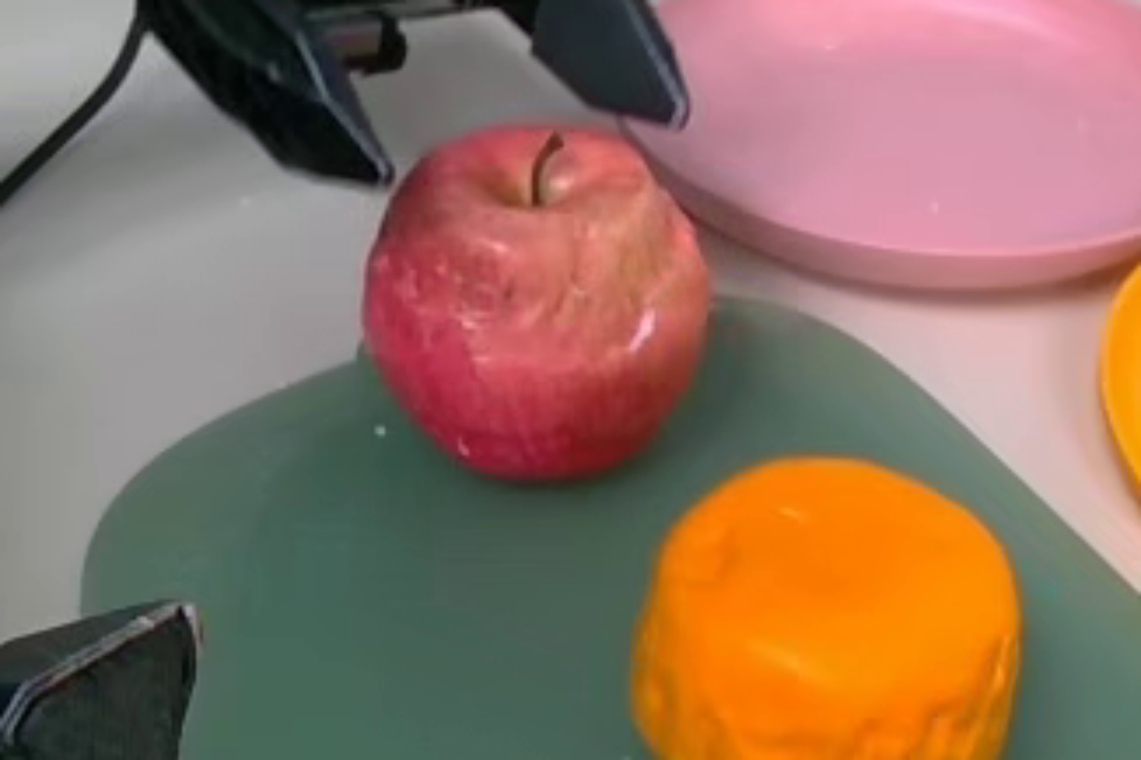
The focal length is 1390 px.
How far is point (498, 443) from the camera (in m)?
0.303
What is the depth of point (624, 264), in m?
0.288
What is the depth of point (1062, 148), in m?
0.430
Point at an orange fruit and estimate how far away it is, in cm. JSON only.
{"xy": [827, 639], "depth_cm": 22.8}
